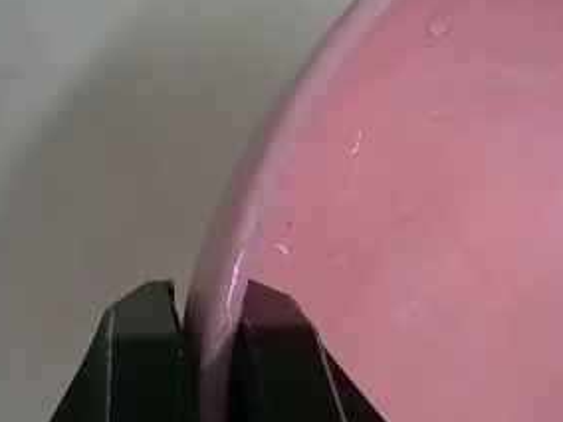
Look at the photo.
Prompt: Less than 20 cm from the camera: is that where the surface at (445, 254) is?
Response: Yes.

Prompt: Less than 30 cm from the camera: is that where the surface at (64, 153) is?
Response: Yes.

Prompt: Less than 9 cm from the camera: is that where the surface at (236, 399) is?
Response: Yes.

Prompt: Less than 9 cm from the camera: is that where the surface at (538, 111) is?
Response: No.

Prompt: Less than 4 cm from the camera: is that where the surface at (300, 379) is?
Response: No.

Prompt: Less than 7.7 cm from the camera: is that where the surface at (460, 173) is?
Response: No.

